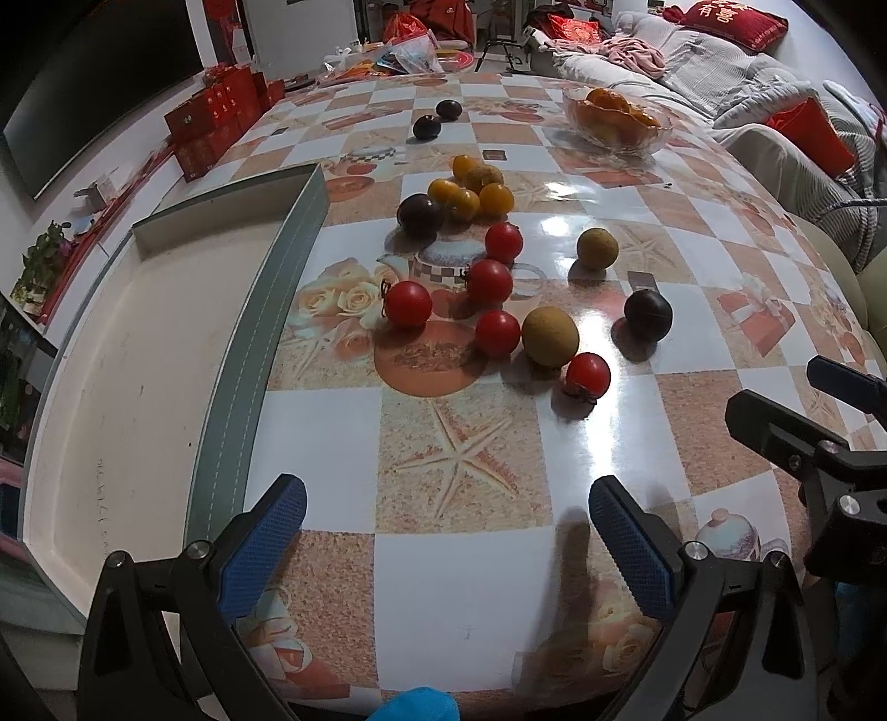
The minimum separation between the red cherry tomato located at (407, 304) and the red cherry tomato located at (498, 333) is 1 in.
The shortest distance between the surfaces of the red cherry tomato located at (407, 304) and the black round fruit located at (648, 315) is 4 in.
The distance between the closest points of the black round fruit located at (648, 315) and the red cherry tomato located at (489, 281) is 2 in.
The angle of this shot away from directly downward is 33 deg.
